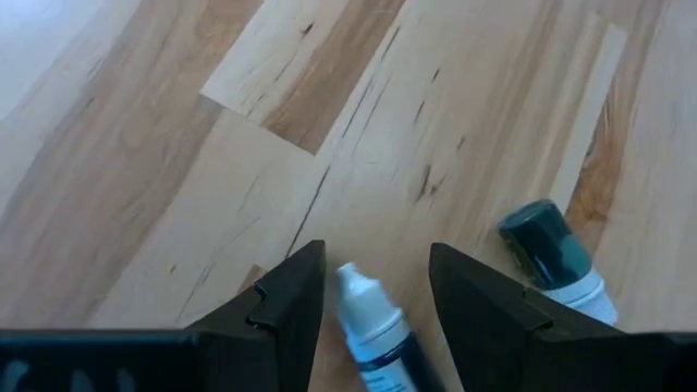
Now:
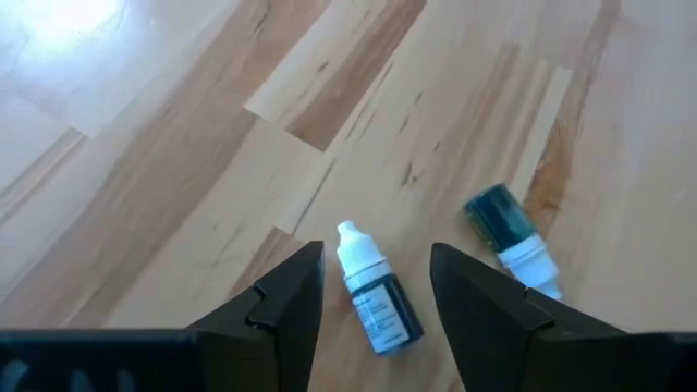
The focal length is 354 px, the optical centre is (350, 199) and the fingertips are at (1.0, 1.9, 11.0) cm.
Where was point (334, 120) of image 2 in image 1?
[327, 108]
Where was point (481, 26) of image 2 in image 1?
out of view
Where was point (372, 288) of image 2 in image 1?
[386, 363]
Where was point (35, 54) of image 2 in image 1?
out of view
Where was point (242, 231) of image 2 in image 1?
[210, 275]
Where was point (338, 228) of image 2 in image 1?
[338, 272]
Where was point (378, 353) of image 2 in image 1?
out of view
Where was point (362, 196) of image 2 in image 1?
[367, 216]
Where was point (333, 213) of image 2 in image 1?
[332, 242]
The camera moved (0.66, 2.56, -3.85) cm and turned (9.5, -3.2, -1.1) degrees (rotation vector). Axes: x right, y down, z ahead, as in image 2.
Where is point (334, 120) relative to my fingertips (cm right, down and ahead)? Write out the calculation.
In image 1: (327, 108)
Lens distortion: small
With the camera's turn undone = (327, 108) rotated by (-9.5, 3.2, 1.1) degrees = (348, 168)
Shift in y = 168 - 120 = 48 px
Pixels from centre = 168 - 199 = -31 px
Depth = (focal length * move down - pixels from centre * move ahead) / shift = (354 * 2.56 - (-31) * (-3.85)) / 48 = (906.24 - 119.35) / 48 = 786.89 / 48 = 16.4 cm
Right of the camera = (x - centre x) * depth / focal length = (334 - 350) * 16.4 / 354 = -0.7 cm
Down from the camera = (y - centre y) * depth / focal length = (120 - 199) * 16.4 / 354 = -3.7 cm
From the fingertips = (right, down, depth) - fingertips = (-0.7, -3.7, 16.4) - (1.0, 1.9, 11.0) = (-1.7, -5.6, 5.4) cm
Would closing now pinch that exact spot? no
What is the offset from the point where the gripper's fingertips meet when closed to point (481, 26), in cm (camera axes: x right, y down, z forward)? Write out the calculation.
In image 1: out of view, so can't triangulate
Estimated depth ~ 19.3 cm
Right of the camera = (x - centre x) * depth / focal length = (481 - 350) * 19.3 / 354 = 7.1 cm
Down from the camera = (y - centre y) * depth / focal length = (26 - 199) * 19.3 / 354 = -9.4 cm
From the fingertips = (right, down, depth) - fingertips = (7.1, -9.4, 19.3) - (1.0, 1.9, 11.0) = (6.1, -11.3, 8.3) cm
Would closing now pinch that exact spot? no
